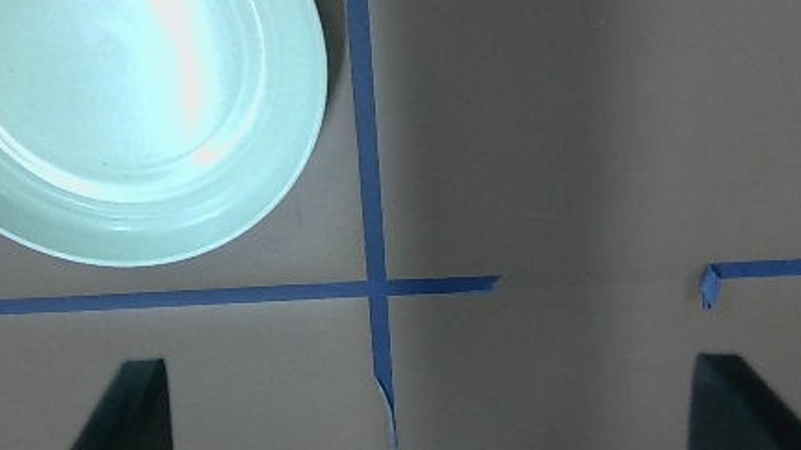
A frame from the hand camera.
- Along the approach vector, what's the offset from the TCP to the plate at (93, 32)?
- 23.4 cm
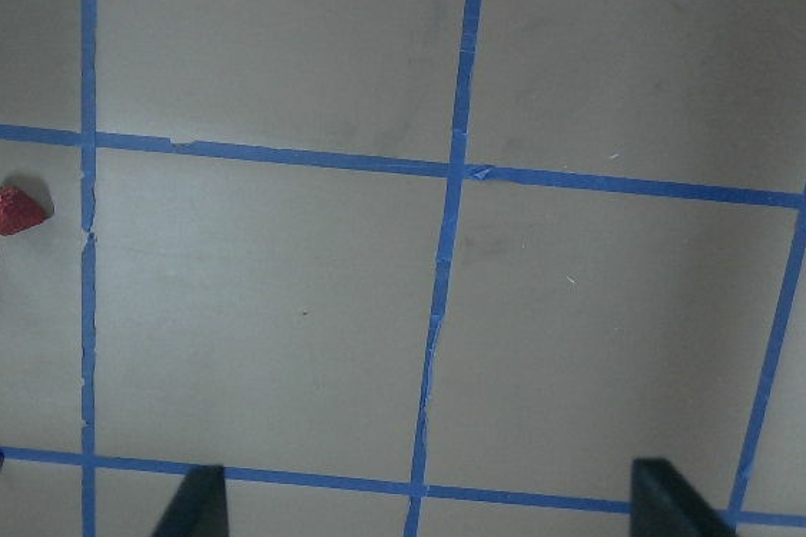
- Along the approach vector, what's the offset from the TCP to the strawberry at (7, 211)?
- 26.4 cm
